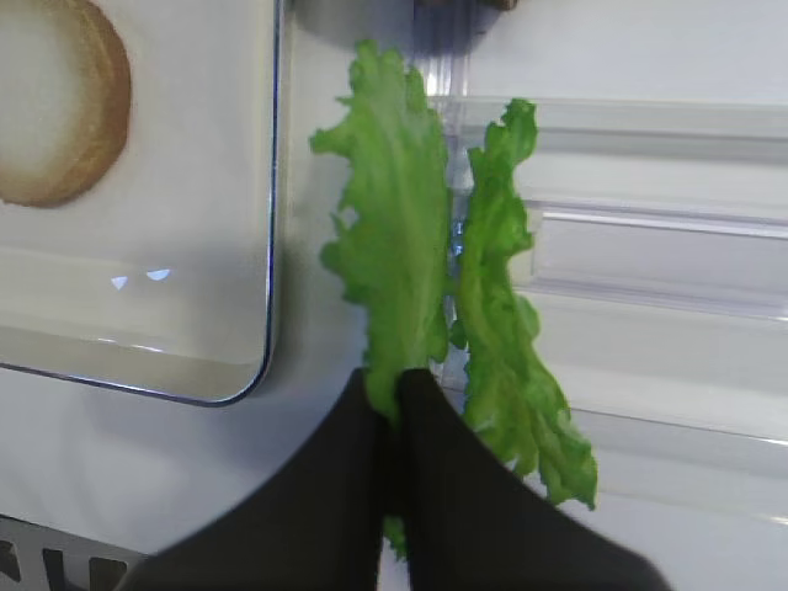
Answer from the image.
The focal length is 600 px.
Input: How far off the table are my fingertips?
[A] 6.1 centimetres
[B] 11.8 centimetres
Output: [B]
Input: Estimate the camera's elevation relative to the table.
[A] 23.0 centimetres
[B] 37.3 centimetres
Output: [A]
